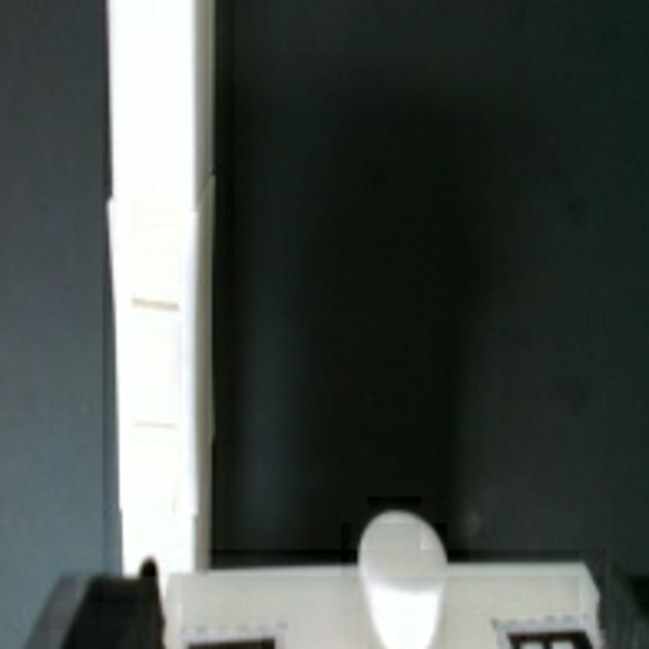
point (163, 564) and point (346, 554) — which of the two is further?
point (346, 554)

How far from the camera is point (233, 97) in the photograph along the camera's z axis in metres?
0.16

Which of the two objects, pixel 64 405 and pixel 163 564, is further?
pixel 64 405

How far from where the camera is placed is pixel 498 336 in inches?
7.09

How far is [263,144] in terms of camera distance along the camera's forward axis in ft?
0.54

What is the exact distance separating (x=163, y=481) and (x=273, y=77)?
7.5 centimetres

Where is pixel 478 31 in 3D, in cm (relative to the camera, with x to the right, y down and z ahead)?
(4.8, -5.1, 16.1)

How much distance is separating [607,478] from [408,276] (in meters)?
0.09

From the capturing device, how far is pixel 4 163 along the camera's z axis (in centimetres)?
16.5

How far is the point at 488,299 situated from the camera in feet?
0.58

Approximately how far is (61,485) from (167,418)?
2.43 inches

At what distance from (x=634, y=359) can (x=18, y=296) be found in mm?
209

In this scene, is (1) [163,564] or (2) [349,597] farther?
(1) [163,564]

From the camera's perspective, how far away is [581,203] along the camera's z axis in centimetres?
17.2

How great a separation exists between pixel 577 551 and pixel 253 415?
0.13m

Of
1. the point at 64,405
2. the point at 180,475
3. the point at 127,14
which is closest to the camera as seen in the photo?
the point at 127,14

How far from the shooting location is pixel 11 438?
18.1 cm

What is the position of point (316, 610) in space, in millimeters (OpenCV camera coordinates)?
(-2, 40, 130)

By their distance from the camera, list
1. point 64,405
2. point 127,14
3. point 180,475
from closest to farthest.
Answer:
1. point 127,14
2. point 180,475
3. point 64,405

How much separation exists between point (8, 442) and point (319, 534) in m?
0.11

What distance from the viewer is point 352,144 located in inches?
6.54

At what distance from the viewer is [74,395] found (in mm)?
179

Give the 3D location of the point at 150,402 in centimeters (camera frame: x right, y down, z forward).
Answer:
(-4.8, 1.2, 14.7)
